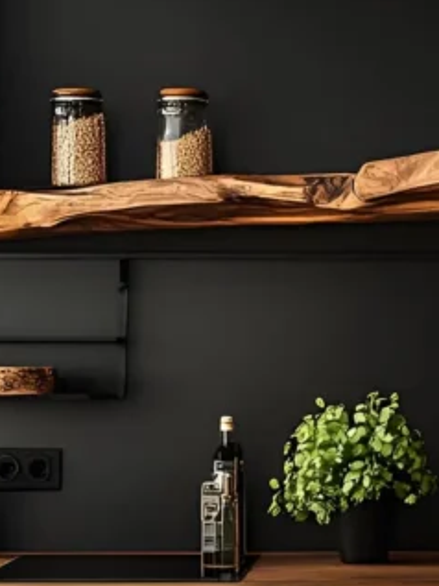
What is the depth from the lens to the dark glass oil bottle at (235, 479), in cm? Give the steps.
Opposite edges: (222, 416), (241, 573)
Actual span across the line of sight ≈ 31.5 cm
Apparent span = √((241 − 222)² + (573 − 416)²) = 158 px
Focal length ≈ 1760 px
Depth = focal length × actual span / apparent span = 1760 × 31.5 / 158 = 350.9 cm
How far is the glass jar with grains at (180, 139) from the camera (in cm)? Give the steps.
Opposite edges: (184, 88), (184, 178)
Actual span across the line of sight ≈ 18.2 cm
Apparent span = 178 − 88 = 90 px
Depth = focal length × actual span / apparent span = 1760 × 18.2 / 90 = 355.9 cm
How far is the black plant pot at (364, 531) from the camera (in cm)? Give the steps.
Opposite edges: (367, 500), (367, 565)
Actual span across the line of sight ≈ 12.7 cm
Apparent span = 565 − 500 = 65 px
Depth = focal length × actual span / apparent span = 1760 × 12.7 / 65 = 343.9 cm
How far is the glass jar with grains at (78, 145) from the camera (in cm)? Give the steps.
Opposite edges: (77, 87), (77, 189)
Actual span across the line of sight ≈ 20.6 cm
Apparent span = 189 − 87 = 102 px
Depth = focal length × actual span / apparent span = 1760 × 20.6 / 102 = 355.5 cm
